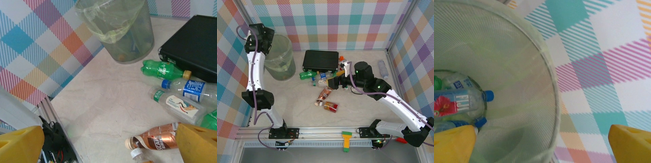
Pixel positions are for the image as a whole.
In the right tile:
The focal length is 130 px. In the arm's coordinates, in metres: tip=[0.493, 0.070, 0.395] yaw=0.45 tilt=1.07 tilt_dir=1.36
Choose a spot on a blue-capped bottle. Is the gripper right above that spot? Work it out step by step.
Blue-capped bottle: at (459, 102)
Going straight down, the gripper lands at: (437, 127)
Error right in the picture ≈ 0.019 m
Error up in the picture ≈ 0.052 m
Picture right, in the arm's axes = (cos(yaw), sin(yaw)) = (cos(0.45), sin(0.45)) = (0.900, 0.435)
Picture up, in the arm's axes = (-sin(yaw), cos(yaw)) = (-0.435, 0.900)
Move = error right * picture right + error up * picture up = 0.019 * (0.900, 0.435) + 0.052 * (-0.435, 0.900) = (-0.006, 0.055) m
New position = tip + move = (0.493, 0.070) + (-0.006, 0.055) = (0.487, 0.125) m
Distance to move = sqrt((-0.006)^2 + 0.055^2) = 0.055 m
Lined up (within 0.02 m)? 0.055 >= 0.02, so no
